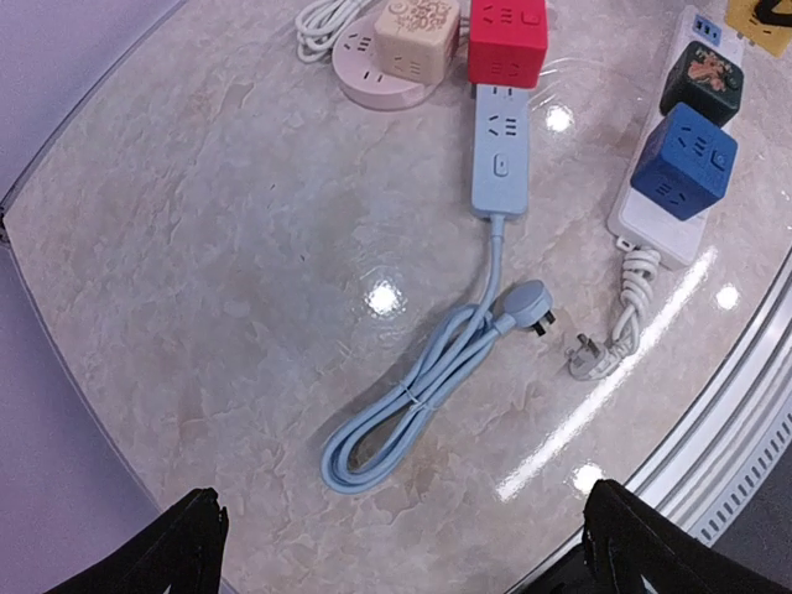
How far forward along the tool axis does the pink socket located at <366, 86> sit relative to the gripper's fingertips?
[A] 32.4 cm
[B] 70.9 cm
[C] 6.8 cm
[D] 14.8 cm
[A] 32.4 cm
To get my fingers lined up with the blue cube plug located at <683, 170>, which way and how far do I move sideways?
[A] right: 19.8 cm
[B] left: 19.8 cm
[A] right: 19.8 cm
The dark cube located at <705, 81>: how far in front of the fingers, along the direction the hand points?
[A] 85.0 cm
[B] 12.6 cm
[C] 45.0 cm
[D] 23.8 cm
[D] 23.8 cm
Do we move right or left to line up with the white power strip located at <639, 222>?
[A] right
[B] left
[A] right
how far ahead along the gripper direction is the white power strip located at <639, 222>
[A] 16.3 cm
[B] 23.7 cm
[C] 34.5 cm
[B] 23.7 cm
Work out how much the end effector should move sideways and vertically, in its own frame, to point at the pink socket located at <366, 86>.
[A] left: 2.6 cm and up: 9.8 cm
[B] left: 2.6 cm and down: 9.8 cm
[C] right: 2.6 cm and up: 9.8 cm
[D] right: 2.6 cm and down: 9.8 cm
[A] left: 2.6 cm and up: 9.8 cm
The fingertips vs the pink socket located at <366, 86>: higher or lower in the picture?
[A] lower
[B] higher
[A] lower
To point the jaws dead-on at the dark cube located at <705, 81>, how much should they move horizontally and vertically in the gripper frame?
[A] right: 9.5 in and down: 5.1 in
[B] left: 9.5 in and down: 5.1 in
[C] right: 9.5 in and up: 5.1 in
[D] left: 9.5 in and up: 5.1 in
[C] right: 9.5 in and up: 5.1 in
